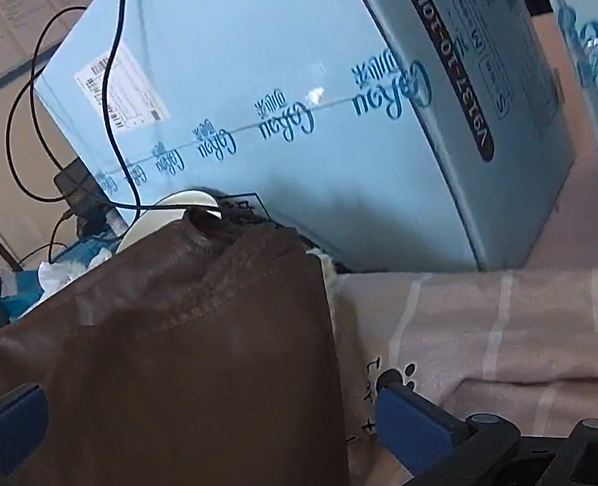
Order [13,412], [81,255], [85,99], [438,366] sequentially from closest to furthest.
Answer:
1. [13,412]
2. [438,366]
3. [85,99]
4. [81,255]

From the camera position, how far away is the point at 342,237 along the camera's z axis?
0.304 m

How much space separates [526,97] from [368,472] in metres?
0.224

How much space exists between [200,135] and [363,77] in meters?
0.155

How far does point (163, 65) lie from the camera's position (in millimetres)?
305

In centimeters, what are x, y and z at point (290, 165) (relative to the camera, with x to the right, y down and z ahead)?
(-0.4, -4.5, 29.3)

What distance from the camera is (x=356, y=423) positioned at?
22.7 centimetres

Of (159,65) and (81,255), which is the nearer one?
(159,65)

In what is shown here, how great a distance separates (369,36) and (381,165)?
0.219ft

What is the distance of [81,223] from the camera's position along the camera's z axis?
2.137 feet

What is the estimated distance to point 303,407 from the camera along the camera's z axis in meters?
0.216

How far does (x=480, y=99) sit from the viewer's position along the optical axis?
9.42 inches

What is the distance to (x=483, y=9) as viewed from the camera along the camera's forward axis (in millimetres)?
247

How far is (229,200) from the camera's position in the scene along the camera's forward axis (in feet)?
1.210

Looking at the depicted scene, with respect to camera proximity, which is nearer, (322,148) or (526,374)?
(526,374)

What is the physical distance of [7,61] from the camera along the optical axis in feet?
5.491

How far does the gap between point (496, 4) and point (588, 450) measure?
0.256 meters

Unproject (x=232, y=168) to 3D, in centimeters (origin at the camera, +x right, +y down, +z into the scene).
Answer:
(-4.4, -5.0, 33.8)

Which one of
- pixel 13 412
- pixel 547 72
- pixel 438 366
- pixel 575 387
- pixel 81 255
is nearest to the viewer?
pixel 13 412

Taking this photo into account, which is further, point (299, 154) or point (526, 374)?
point (299, 154)

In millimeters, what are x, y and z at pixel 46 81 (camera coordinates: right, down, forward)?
(-246, -166, 447)

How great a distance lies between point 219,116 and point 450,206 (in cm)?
15.4

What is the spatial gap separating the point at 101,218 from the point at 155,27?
1.339ft
